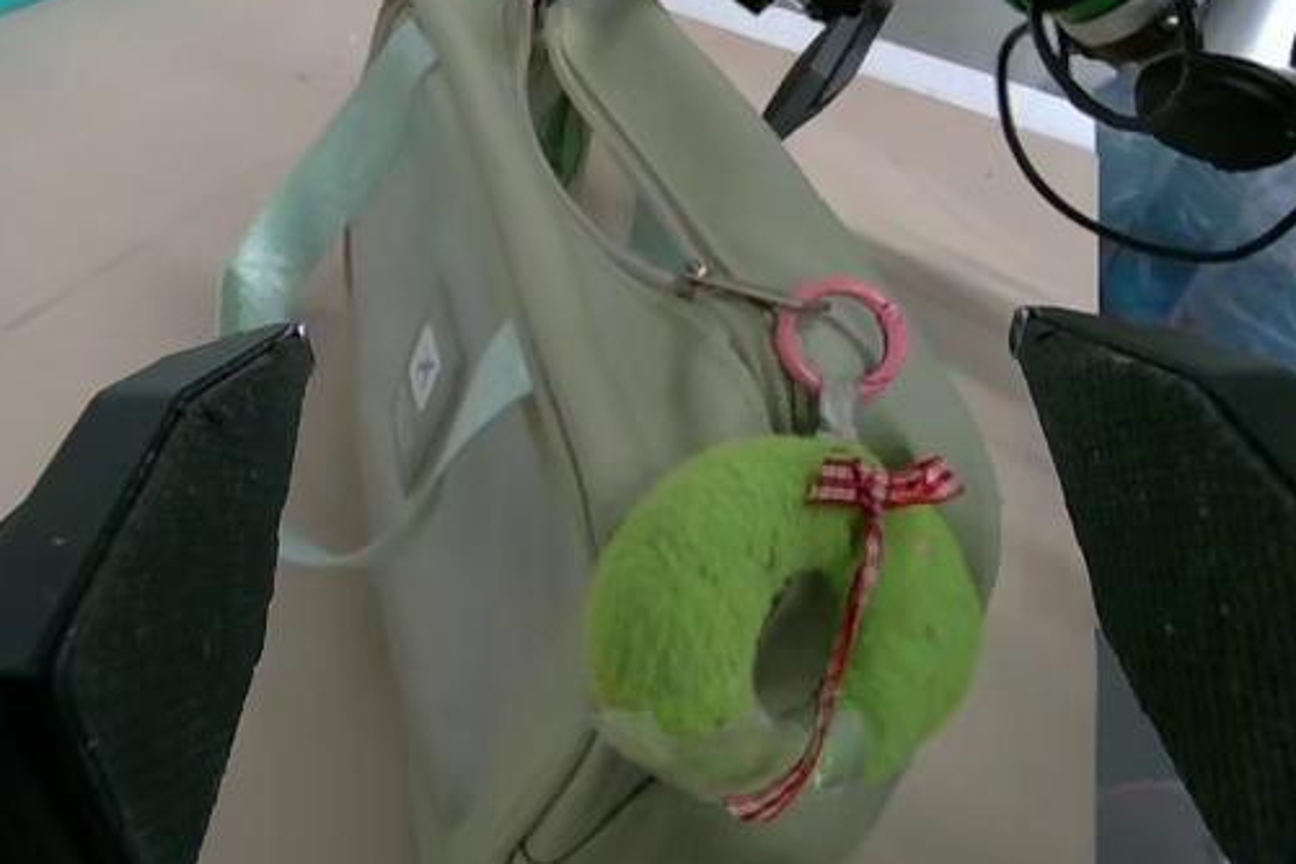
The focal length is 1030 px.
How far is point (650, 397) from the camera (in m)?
0.188
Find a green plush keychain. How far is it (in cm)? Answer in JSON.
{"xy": [756, 516], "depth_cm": 14.9}
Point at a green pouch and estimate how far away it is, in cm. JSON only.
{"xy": [518, 179], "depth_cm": 23.2}
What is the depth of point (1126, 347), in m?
0.086
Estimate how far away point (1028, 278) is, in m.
0.510
